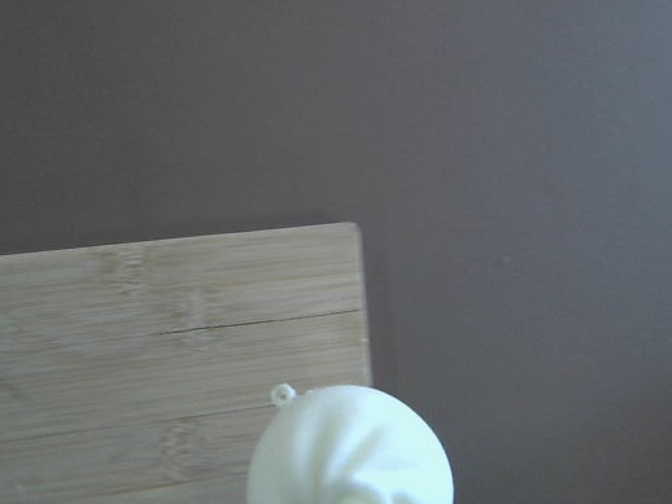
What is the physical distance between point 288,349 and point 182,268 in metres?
0.05

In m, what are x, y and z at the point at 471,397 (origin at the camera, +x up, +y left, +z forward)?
(-0.059, -0.055, 0.249)

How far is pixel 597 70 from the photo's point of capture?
0.895ft

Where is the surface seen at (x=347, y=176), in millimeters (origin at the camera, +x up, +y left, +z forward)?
(31, -4, 248)

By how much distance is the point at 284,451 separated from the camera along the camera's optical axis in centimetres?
15.6

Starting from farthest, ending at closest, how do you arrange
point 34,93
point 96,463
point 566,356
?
point 566,356, point 34,93, point 96,463

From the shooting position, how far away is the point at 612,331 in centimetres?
26.2

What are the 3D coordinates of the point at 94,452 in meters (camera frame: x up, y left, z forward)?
(-0.070, 0.084, 0.204)

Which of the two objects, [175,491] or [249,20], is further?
[249,20]

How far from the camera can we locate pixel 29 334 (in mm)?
205

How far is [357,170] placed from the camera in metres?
0.25

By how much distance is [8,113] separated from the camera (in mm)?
226

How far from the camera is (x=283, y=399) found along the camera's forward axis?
0.22 m

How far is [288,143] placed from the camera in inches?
9.64

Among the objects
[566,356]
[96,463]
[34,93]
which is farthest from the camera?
[566,356]

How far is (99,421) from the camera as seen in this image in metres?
0.21

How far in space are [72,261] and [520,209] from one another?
0.592 feet

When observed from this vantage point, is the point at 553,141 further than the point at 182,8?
Yes

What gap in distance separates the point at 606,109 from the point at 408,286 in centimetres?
12.0

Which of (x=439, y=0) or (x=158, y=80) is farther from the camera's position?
(x=439, y=0)

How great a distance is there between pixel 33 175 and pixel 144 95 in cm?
5.3

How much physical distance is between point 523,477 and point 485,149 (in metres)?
0.14

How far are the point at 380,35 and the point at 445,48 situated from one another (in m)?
0.03
